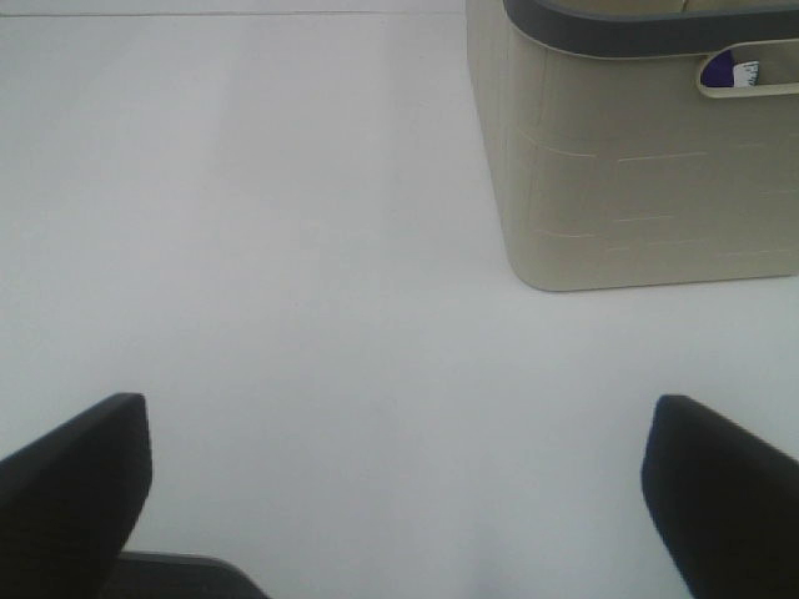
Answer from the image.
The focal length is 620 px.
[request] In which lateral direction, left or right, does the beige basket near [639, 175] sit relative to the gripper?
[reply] I'm going with right.
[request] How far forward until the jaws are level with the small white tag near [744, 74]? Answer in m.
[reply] About 0.21 m along the axis.
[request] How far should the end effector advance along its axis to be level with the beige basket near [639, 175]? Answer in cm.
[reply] Approx. 24 cm.
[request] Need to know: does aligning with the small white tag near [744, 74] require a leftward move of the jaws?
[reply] nope
